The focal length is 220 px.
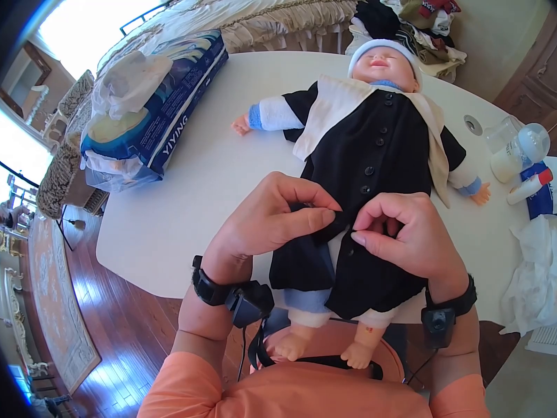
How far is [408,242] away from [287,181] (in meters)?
0.114

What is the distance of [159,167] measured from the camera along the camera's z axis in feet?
1.085

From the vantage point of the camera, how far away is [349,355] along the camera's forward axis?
8.03 inches

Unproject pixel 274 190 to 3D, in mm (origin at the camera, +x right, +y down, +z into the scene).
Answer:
(-3, -15, 174)

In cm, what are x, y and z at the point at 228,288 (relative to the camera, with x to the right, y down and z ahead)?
(-5.4, 8.2, 20.9)

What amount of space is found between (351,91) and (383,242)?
20.3cm

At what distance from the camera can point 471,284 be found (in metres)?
0.144

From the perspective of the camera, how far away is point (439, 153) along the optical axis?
23.4cm

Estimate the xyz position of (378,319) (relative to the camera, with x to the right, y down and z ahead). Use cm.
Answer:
(11.5, 13.1, 20.8)

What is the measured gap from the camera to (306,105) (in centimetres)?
29.0

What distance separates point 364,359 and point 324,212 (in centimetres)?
19.3

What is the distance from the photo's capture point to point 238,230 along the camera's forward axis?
17.5 cm

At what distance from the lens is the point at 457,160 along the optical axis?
234mm

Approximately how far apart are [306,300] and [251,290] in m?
0.063

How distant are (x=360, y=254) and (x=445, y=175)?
0.207m

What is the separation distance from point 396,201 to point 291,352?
0.625 feet

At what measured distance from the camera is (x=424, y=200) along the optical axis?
0.146m

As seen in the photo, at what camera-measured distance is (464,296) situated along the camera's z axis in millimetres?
144
